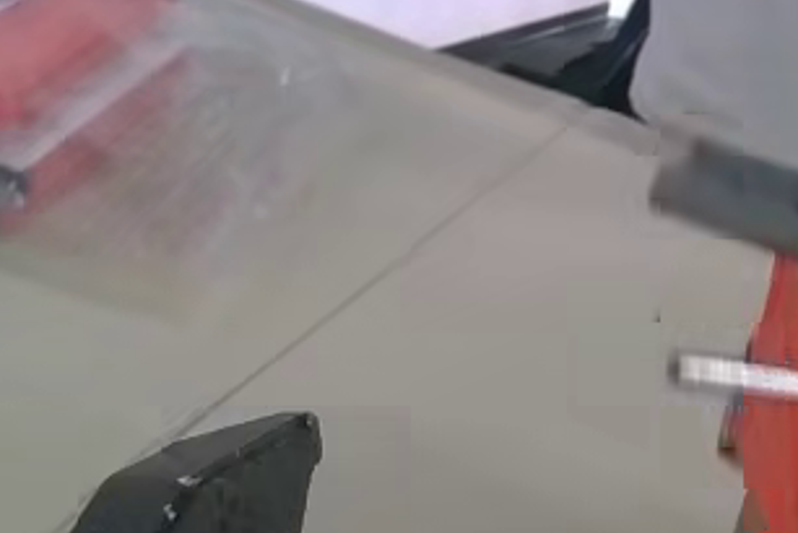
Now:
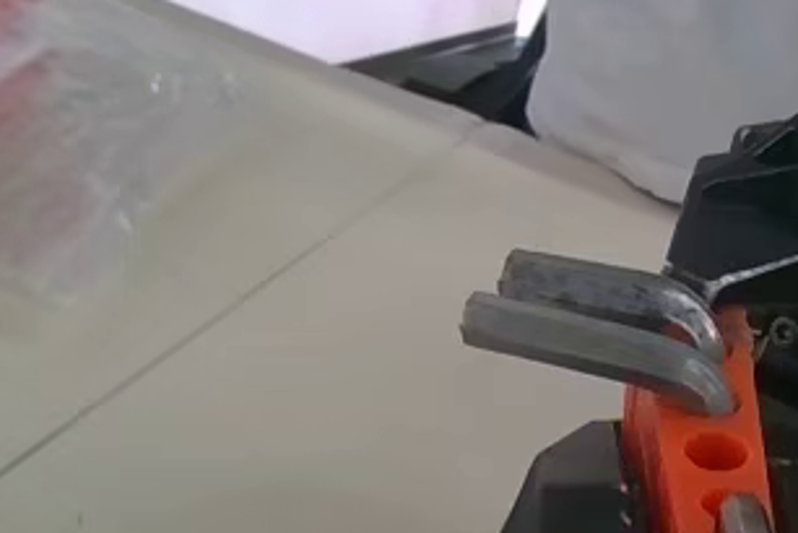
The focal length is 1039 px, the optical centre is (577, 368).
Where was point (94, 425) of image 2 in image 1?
[247, 400]
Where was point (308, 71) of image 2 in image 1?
[417, 60]
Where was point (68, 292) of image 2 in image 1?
[215, 276]
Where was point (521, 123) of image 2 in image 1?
[623, 106]
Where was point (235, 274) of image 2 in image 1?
[364, 258]
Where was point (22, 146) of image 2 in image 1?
[166, 140]
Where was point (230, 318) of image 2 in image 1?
[362, 300]
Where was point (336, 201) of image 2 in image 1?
[454, 186]
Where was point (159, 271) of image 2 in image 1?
[296, 256]
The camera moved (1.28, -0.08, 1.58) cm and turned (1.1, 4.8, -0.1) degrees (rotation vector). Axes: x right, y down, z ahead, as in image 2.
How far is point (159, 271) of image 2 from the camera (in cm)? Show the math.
Match in image 1: (296, 256)
Lens distortion: small
Without the rotation = (296, 256) rotated by (-1.1, -4.8, 0.1) degrees = (201, 273)
Disparity in x = 201 − 159 = 42 px
Pixels from centre = 201 − 577 = -376 px
Depth = (focal length × move right − pixels from centre × move ahead) / disparity = (1039 × 1.28 − (-376) × 1.58) / 42 = (1329.92 − (-594.08)) / 42 = 1924 / 42 = 45.8 cm
